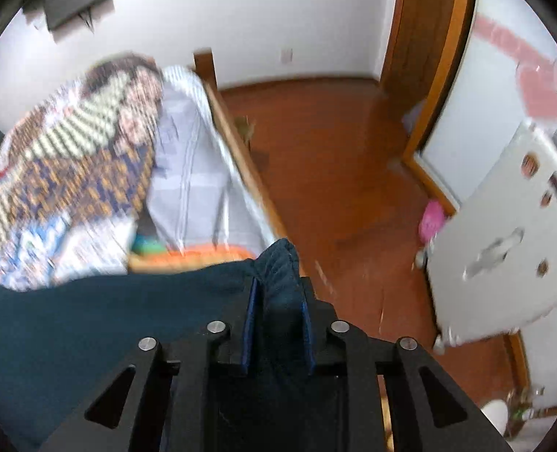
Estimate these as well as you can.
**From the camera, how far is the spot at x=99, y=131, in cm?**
25.7 centimetres

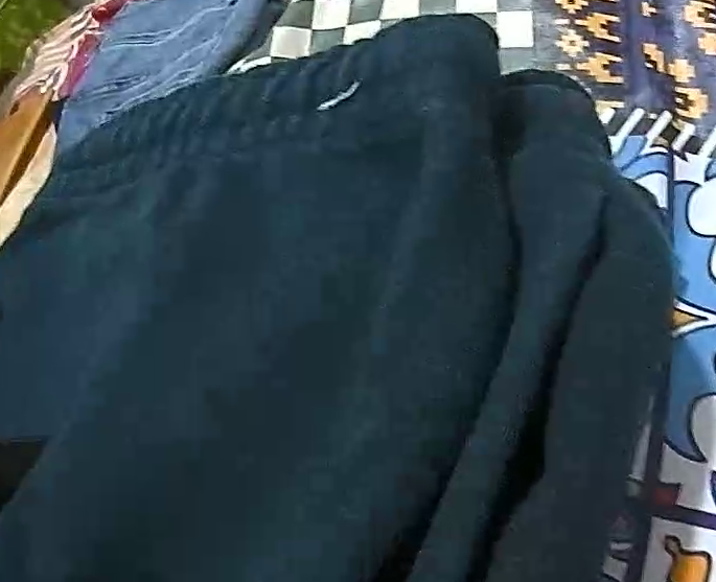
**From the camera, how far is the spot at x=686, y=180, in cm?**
18.2 centimetres

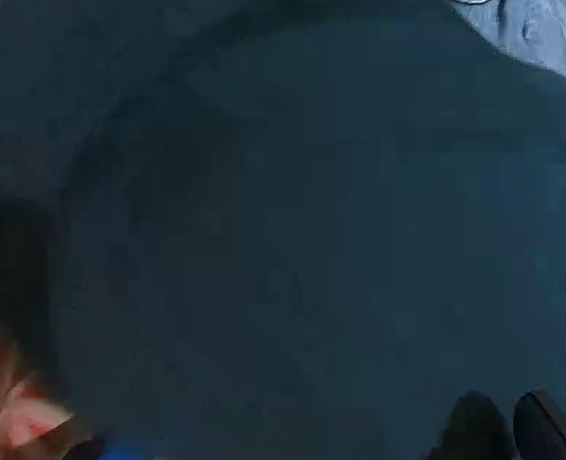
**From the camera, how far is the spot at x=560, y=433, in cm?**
7.2 centimetres

